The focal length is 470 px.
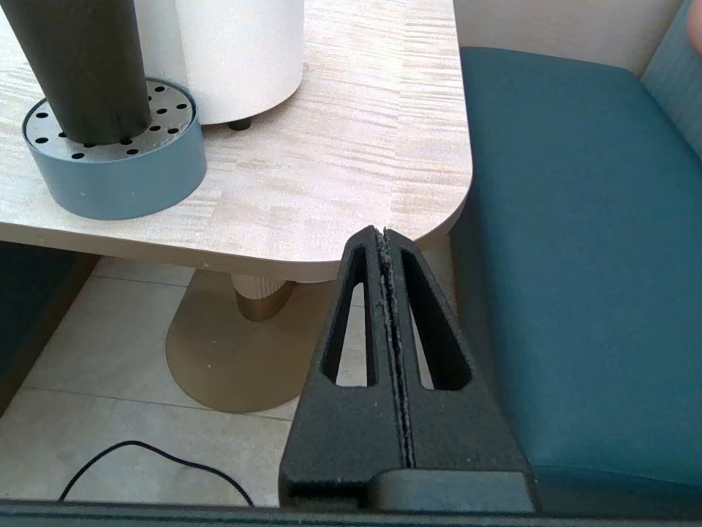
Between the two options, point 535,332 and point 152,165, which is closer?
point 152,165

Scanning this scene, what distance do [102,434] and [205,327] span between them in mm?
291

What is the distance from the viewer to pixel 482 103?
1.088 metres

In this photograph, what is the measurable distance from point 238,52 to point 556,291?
1.817ft

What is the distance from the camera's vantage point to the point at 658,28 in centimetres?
132.5

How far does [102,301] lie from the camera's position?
110.8 cm

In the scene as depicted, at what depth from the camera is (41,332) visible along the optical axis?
974 millimetres

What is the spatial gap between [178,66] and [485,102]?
2.876 feet

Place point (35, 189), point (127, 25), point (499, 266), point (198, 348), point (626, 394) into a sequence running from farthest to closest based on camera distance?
point (198, 348) → point (499, 266) → point (626, 394) → point (35, 189) → point (127, 25)

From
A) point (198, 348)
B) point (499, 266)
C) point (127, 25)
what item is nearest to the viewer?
point (127, 25)

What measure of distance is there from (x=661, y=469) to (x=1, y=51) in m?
0.892

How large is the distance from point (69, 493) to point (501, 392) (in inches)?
30.72

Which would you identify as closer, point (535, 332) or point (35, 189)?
point (35, 189)

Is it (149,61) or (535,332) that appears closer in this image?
(149,61)

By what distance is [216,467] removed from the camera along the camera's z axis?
86.2 cm

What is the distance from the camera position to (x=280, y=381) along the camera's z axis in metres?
0.971

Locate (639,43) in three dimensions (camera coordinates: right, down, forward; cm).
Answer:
(81.6, -62.3, 135.5)

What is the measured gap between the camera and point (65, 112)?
299 mm

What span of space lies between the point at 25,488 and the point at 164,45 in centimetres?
86.5

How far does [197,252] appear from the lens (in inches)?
12.61

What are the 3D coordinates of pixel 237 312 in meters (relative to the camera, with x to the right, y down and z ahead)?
(-0.265, 0.115, 1.085)

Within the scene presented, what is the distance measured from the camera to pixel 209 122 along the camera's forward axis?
40.3cm

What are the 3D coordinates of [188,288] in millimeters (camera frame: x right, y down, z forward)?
(-396, 62, 1131)
